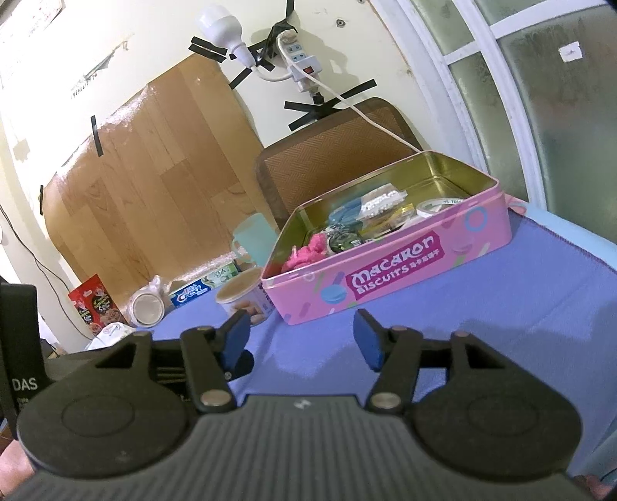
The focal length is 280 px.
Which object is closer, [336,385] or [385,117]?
[336,385]

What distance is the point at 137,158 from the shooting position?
2.044ft

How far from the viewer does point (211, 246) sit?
0.706m

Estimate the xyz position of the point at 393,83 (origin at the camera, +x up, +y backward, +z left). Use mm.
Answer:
(383, -566, -217)

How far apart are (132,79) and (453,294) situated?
820 millimetres

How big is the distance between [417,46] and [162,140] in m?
0.645

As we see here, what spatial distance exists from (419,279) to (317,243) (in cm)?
14.9

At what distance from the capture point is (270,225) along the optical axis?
2.200ft

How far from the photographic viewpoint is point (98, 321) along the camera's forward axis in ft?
1.920

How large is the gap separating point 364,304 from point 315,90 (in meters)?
0.490

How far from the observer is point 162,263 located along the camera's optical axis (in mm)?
726

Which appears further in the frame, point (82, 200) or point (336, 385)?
point (82, 200)

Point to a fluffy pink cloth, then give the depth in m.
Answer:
[306, 252], 0.381 m

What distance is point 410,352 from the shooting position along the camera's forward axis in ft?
0.251

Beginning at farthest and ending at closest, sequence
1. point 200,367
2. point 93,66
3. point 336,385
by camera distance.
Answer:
point 93,66
point 336,385
point 200,367

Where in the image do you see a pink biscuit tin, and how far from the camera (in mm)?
[390,276], 287 mm

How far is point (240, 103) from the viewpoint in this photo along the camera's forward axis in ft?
1.935

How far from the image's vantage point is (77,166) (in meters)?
0.622

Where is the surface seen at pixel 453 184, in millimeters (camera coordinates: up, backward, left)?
(107, -433, -261)
